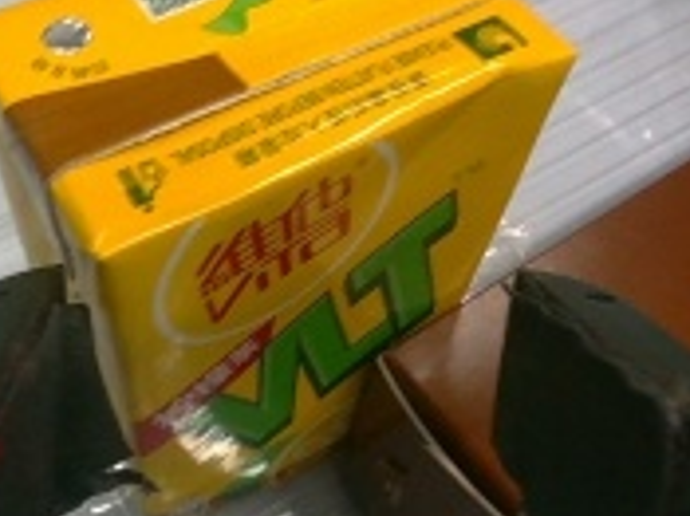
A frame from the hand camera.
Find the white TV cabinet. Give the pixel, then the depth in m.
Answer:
not in this picture
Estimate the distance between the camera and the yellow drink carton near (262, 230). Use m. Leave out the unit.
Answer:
0.096
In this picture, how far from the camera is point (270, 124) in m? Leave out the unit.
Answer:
0.093
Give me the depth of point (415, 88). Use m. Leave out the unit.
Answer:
0.098
